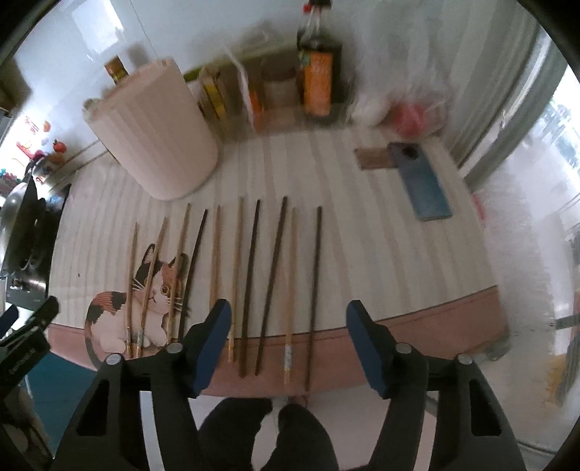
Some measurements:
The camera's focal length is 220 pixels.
Relative to the camera, the spot at (305, 334) sits at a depth of twenty-six centimetres.
Relative to the camera, the spot at (298, 83) sits at a depth of twenty-nine centimetres.
Relative to the camera, the spot at (241, 73) sits at a depth of twenty-four centimetres.
Relative to the camera, the spot at (362, 170) sits at a depth of thirty-three centimetres.
Relative to the camera, the spot at (262, 259) sits at a depth of twenty-nine centimetres.
